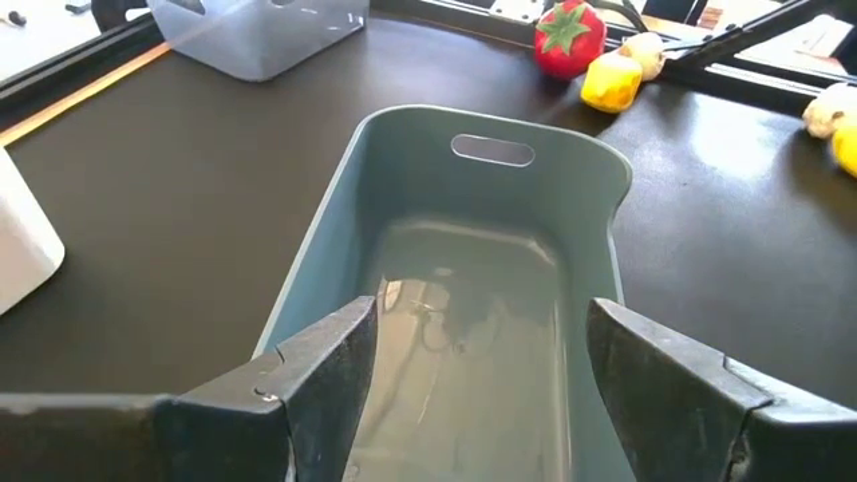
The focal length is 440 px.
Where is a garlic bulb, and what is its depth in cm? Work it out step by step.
Pixel: (640, 47)
Endpoints: (632, 36), (660, 68)
Apparent size = √((660 − 632)² + (68 − 36)²) = 43 px
Real size ≈ 4.2 cm
Distance from the camera = focal length × real size / apparent size = 440 × 4.2 / 43 = 43.0 cm
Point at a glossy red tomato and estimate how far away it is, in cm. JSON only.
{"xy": [569, 39], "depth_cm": 39.4}
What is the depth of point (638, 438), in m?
0.081
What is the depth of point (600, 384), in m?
0.096
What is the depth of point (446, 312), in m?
0.244
